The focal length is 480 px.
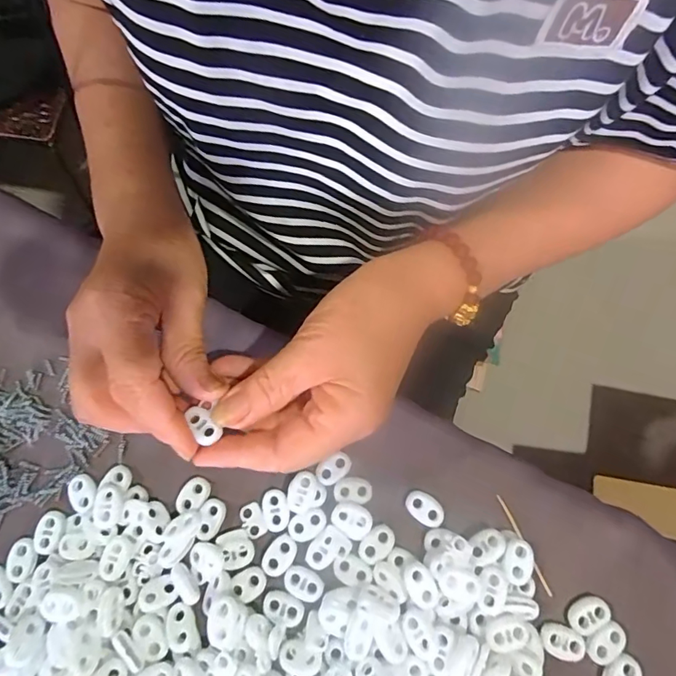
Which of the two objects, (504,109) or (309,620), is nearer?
(504,109)

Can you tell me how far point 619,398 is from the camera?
0.819 m

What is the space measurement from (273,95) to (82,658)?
0.304 meters

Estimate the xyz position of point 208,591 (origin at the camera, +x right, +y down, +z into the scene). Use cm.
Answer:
(-7.2, 13.7, 27.7)

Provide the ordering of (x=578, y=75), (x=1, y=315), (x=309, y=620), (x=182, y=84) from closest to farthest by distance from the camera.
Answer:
(x=578, y=75) → (x=182, y=84) → (x=309, y=620) → (x=1, y=315)

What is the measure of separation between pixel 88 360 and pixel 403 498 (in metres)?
0.190

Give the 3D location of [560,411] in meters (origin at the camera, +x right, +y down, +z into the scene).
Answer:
(0.608, 0.192, 1.380)

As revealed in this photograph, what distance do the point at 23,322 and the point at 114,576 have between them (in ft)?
0.553

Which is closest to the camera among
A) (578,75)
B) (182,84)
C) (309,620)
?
(578,75)

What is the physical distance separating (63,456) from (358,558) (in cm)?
18.7

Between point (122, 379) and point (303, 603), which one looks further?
point (303, 603)

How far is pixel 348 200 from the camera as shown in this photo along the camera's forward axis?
300 mm

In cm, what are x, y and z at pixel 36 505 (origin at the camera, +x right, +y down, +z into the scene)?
(-17.9, 9.7, 28.8)

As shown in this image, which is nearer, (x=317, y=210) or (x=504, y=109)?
(x=504, y=109)

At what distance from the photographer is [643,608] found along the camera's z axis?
0.916ft

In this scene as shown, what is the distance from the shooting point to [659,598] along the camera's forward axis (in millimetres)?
281

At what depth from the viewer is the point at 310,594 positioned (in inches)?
10.95

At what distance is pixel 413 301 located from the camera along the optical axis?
0.250m

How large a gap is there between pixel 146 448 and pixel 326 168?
0.204 metres

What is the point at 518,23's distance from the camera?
0.577ft

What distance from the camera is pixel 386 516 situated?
0.290 m

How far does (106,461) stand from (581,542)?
0.917 ft

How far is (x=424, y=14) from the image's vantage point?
0.183 meters
